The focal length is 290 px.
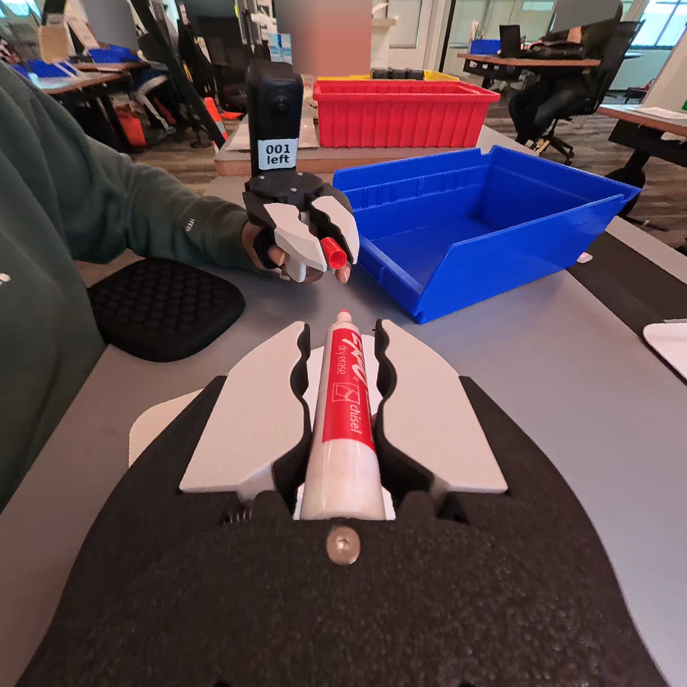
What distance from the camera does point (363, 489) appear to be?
6.1 centimetres

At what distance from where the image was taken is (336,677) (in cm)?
3.7

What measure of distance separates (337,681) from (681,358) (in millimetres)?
414

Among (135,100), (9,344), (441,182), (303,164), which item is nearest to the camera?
(9,344)

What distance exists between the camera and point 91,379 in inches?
10.42

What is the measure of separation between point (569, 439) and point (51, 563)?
1.194ft

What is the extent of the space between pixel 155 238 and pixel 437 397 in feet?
1.399

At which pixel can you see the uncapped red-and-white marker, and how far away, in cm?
(347, 409), 8.1 cm

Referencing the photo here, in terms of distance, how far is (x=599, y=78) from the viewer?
258.9 centimetres

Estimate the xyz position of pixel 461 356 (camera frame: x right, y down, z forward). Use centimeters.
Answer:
(11.7, 1.3, 28.8)

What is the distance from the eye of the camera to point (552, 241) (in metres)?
0.312

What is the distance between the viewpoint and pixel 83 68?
2.882m

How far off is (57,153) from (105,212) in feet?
0.218

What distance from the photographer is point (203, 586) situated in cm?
4.5

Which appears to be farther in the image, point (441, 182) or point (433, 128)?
point (433, 128)

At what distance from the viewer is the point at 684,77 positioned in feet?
10.465

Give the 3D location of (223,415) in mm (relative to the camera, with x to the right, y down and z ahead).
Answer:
(-33, 20, 80)

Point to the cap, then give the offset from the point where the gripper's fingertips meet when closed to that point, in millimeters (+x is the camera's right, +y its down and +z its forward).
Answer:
[332, 254], offset (-8, -62, 85)

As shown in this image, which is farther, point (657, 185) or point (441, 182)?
point (657, 185)
